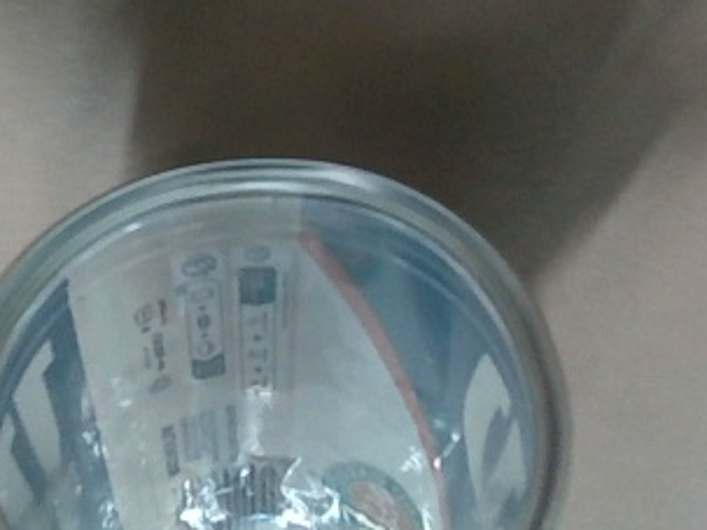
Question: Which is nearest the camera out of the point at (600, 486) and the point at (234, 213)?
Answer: The point at (234, 213)

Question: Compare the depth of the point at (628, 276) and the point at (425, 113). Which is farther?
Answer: The point at (628, 276)

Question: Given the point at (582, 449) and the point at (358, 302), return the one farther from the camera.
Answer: The point at (582, 449)

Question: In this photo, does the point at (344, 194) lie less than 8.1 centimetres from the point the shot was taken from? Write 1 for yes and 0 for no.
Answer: 0

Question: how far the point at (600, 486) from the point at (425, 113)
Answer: 13.4 centimetres

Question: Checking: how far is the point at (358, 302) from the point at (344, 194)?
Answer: 2.0 centimetres

